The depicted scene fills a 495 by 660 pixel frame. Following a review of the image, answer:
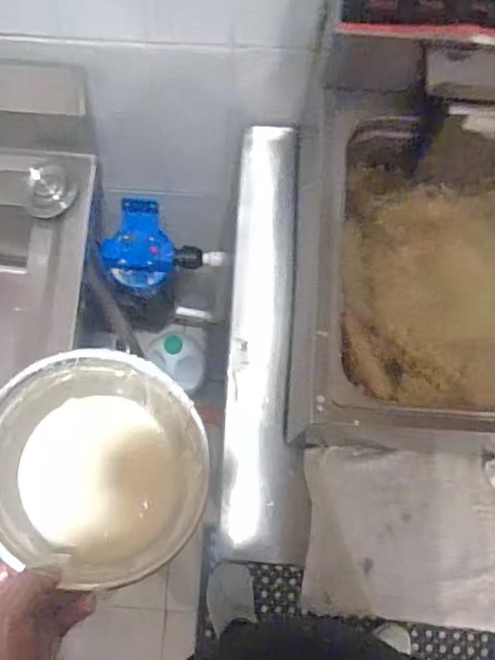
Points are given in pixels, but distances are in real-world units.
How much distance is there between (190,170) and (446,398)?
1.863 ft

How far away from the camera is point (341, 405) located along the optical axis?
0.552m

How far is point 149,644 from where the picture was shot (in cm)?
129.5

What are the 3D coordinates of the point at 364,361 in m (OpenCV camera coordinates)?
(0.124, 0.038, 0.627)

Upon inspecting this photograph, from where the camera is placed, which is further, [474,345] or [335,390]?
[474,345]

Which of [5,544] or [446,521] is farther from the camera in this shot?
[446,521]

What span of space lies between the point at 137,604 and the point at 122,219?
0.918m

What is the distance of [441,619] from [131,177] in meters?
0.825

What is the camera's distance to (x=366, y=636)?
0.628 m

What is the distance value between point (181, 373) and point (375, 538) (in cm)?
71.4

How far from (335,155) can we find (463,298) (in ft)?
0.683

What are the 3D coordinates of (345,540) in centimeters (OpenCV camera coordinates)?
(11.8, 25.5, 66.6)

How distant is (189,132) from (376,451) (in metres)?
0.532

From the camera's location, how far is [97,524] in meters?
0.506

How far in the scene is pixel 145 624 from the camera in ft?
4.293

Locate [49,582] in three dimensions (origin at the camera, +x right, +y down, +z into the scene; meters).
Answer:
(-0.152, 0.195, 0.402)

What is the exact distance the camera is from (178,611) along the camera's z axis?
1.358 metres

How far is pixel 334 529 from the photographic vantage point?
2.194 feet

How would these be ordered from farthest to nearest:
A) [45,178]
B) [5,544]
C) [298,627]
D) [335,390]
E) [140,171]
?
[140,171], [45,178], [298,627], [335,390], [5,544]

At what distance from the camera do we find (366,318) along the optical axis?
64.1cm

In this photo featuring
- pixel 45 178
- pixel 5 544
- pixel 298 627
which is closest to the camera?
pixel 5 544

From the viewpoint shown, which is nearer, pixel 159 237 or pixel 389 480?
pixel 389 480

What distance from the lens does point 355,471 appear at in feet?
2.273
